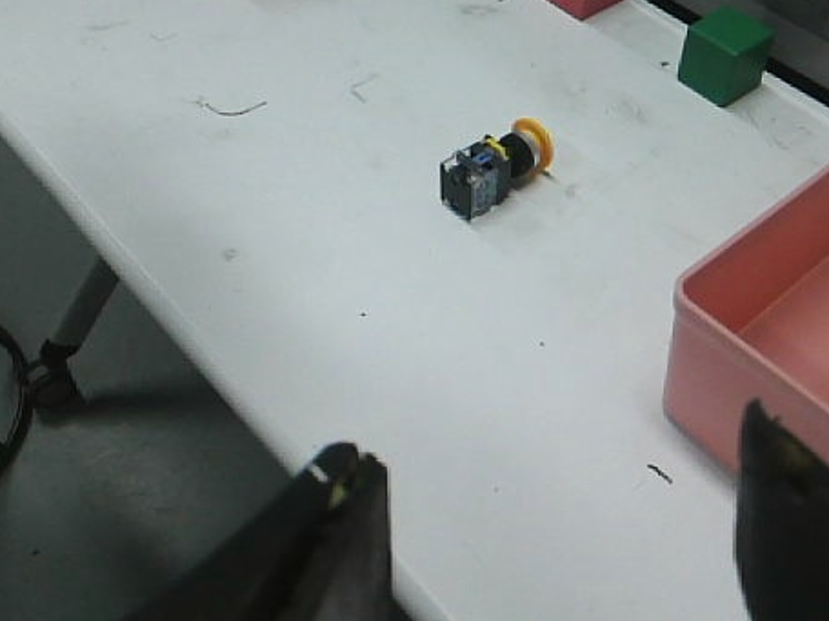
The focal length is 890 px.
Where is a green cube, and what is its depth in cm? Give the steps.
Position in the image: (729, 42)
Edge pixels: (703, 95), (743, 16)
Size in pixels = √((743 - 703)² + (95 - 16)²) = 89 px
True size ≈ 6.5 cm
Depth = focal length × true size / size in pixels = 890 × 6.5 / 89 = 65.0 cm
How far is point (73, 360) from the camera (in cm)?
134.1
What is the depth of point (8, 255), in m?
1.442
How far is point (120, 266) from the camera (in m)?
0.545
